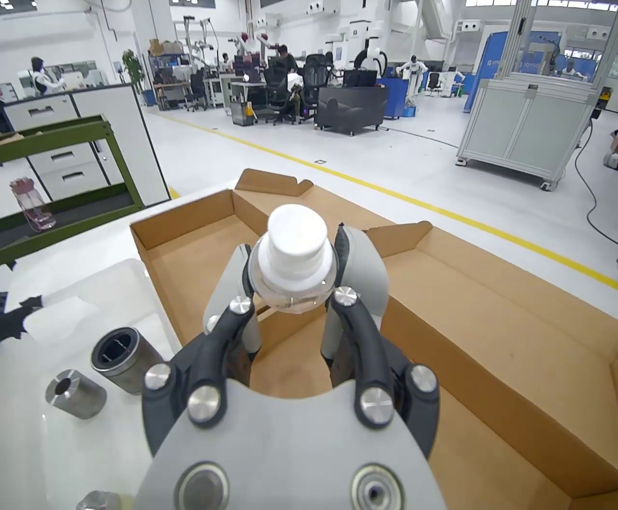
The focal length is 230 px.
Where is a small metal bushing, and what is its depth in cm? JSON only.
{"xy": [75, 391], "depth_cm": 22.2}
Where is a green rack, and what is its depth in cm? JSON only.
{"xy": [72, 140], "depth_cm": 70.9}
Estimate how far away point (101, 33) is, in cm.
438.8
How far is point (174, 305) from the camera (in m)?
0.358
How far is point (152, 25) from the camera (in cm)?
467.2
